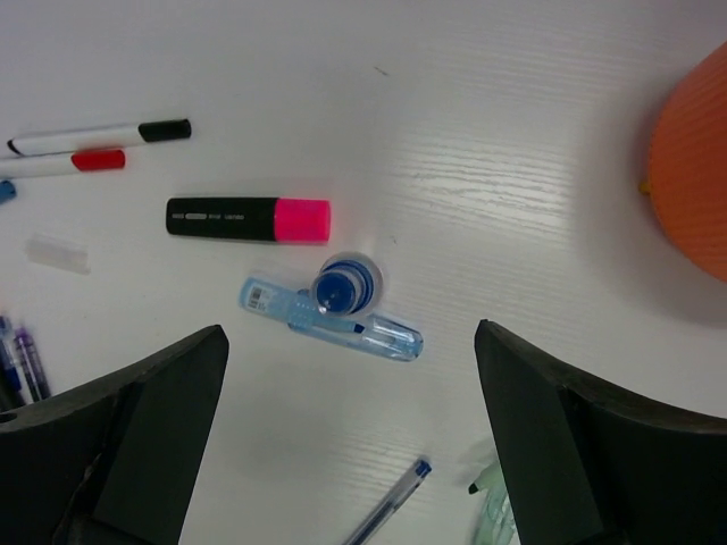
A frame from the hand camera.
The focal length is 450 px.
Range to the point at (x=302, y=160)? 28.8 cm
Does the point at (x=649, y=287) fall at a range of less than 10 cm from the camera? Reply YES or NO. NO
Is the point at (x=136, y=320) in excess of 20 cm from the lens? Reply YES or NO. YES
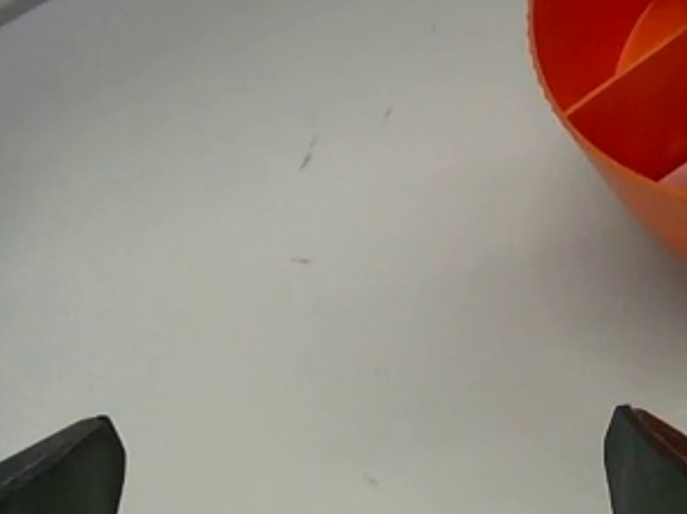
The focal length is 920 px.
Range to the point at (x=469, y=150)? 37.9 cm
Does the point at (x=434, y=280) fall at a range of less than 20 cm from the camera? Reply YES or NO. NO
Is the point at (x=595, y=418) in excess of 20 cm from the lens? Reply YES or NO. YES
